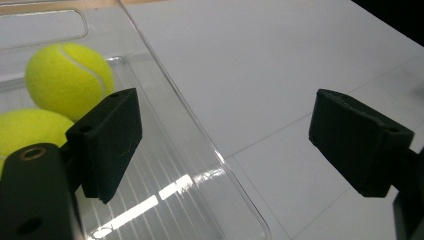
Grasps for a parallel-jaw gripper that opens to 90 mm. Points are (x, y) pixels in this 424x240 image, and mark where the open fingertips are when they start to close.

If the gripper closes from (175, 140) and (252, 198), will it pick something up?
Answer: No

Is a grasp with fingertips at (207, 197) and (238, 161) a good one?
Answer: Yes

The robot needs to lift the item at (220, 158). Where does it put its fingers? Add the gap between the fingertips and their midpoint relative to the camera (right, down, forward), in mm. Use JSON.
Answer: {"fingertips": [[203, 189], [227, 160]], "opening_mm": 37, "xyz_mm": [4, 49, 199]}

